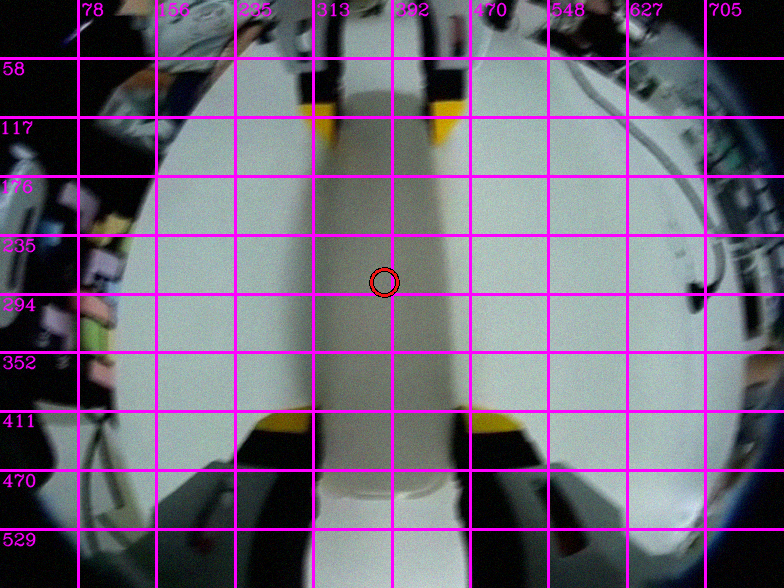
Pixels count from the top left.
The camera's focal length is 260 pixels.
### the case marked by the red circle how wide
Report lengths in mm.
That'd be about 49 mm.

